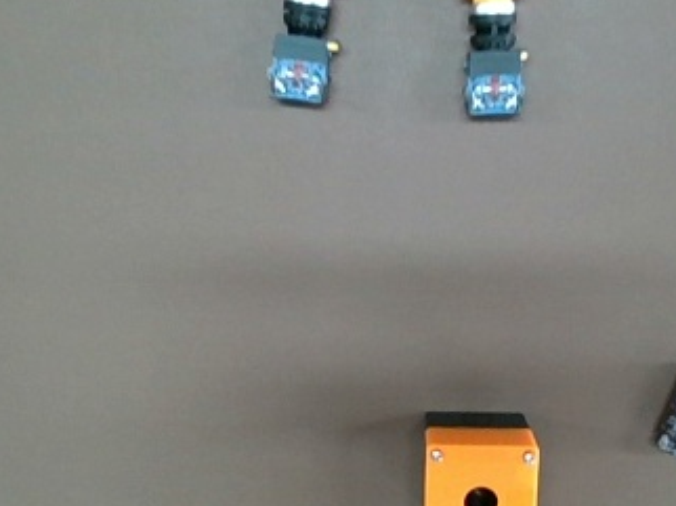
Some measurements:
Measured from the camera, the spot at (341, 179) is 0.550 m away.
The range from the camera to the spot at (32, 292) is 0.582 m.
The actual distance between the spot at (389, 427) and the spot at (559, 423) is close to 0.121 m.
